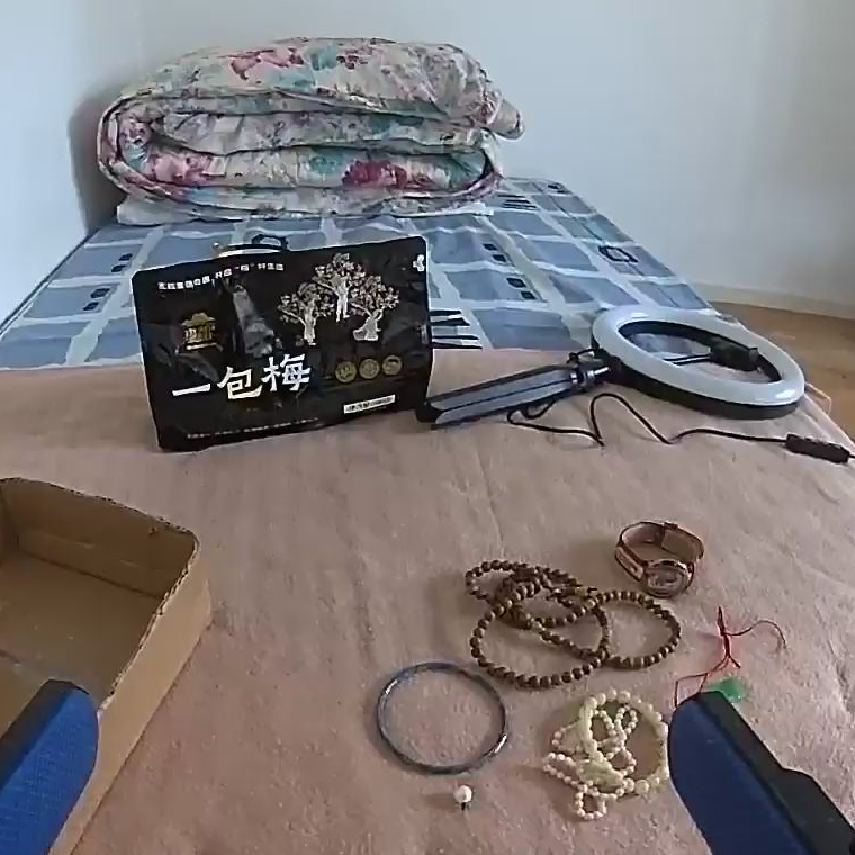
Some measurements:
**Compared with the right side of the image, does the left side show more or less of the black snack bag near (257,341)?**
More.

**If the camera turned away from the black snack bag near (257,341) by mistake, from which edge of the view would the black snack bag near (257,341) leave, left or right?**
Left.

